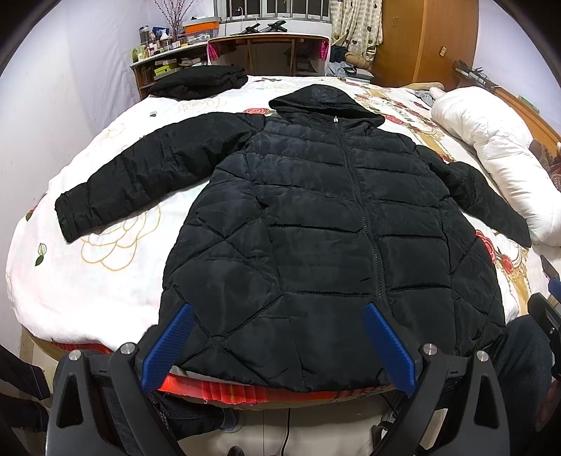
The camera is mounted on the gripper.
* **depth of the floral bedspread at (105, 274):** 9.8 in
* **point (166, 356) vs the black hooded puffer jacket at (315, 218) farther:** The black hooded puffer jacket at (315, 218)
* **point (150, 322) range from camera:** 8.6 in
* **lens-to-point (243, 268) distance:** 9.0 in
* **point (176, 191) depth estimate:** 13.9 in
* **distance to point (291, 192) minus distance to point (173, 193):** -2.0 in
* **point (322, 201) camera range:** 11.6 in
